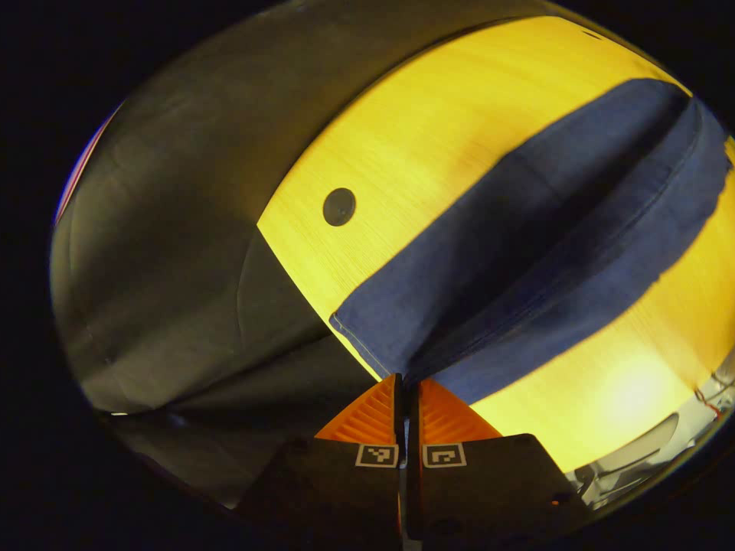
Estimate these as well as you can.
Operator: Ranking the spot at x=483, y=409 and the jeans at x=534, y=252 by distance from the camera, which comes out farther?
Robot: The spot at x=483, y=409
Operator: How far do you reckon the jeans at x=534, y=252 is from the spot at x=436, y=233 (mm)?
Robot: 73 mm
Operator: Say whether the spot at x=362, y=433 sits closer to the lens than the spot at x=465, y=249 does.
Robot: Yes
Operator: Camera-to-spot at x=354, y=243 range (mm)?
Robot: 213 mm
